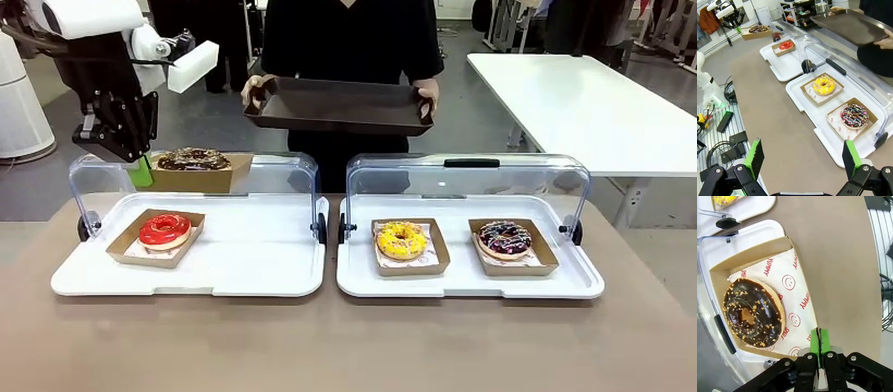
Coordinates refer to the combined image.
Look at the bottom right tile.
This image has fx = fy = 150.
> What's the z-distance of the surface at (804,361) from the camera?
From the lens, the surface at (804,361) is about 9.8 centimetres away.
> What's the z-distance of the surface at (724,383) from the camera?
From the lens, the surface at (724,383) is about 201.5 centimetres away.
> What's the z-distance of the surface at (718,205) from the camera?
From the lens, the surface at (718,205) is about 35.2 centimetres away.
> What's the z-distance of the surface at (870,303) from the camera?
From the lens, the surface at (870,303) is about 41.4 centimetres away.
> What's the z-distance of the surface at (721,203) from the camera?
From the lens, the surface at (721,203) is about 34.7 centimetres away.
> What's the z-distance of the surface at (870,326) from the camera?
From the lens, the surface at (870,326) is about 43.8 centimetres away.
